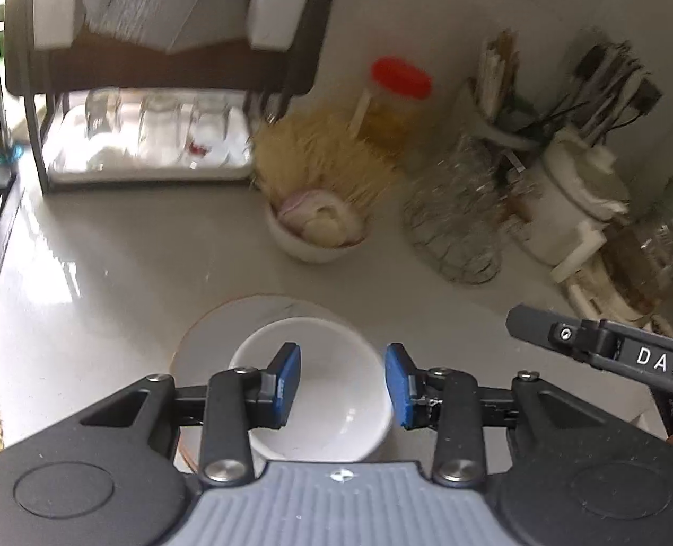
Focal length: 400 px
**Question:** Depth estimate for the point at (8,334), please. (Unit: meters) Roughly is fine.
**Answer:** Roughly 0.28 meters.

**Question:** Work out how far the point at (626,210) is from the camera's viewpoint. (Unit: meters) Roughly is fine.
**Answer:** 0.49 meters from the camera.

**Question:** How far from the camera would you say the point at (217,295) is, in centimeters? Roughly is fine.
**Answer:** About 39 centimeters from the camera.

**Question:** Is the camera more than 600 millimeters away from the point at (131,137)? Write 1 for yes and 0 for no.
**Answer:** 0

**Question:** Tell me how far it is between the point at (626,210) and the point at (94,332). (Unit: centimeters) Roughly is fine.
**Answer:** Close to 72 centimeters.

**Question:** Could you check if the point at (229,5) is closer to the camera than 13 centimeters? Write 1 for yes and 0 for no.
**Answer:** 0

